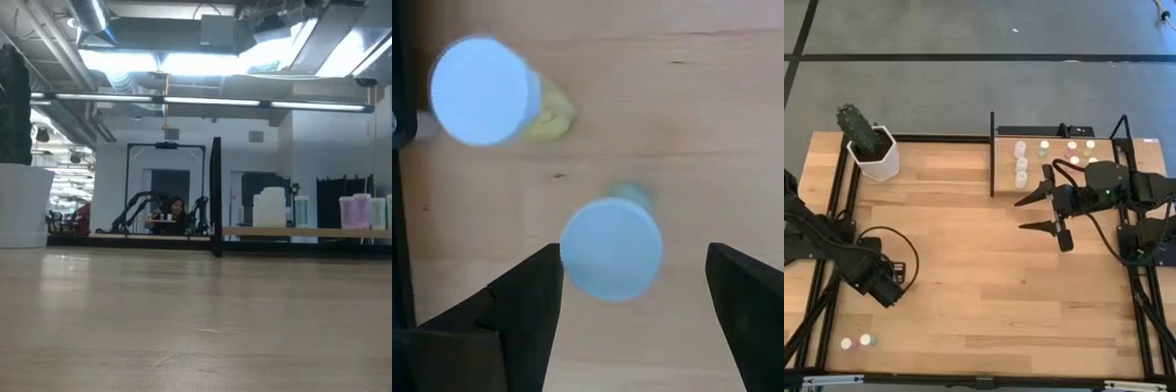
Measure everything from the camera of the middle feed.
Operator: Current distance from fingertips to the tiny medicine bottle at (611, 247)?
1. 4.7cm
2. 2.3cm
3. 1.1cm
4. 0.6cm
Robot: 2. 2.3cm
